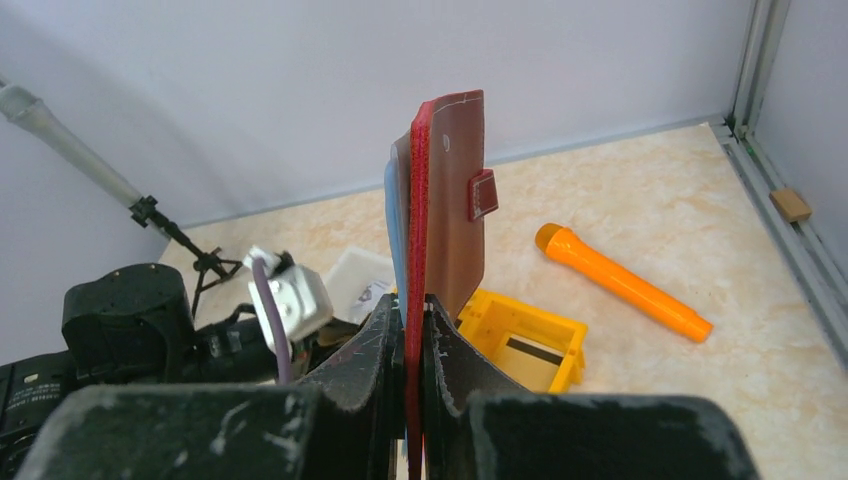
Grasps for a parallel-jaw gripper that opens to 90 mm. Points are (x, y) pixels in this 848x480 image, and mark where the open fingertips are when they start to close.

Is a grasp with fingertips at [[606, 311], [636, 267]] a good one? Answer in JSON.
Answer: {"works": true}

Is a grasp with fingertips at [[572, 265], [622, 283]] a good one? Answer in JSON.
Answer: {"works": false, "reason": "too_narrow"}

